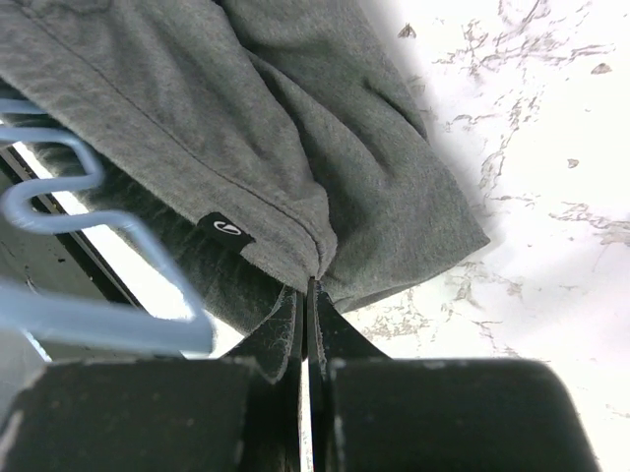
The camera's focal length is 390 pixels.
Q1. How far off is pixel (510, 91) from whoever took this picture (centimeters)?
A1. 21.1cm

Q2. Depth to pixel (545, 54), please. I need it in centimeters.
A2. 20.2cm

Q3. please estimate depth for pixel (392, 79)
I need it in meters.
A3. 0.211m

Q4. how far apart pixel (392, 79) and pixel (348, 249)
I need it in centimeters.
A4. 9.7cm

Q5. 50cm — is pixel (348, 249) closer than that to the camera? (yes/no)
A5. yes

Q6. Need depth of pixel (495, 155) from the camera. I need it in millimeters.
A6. 220mm

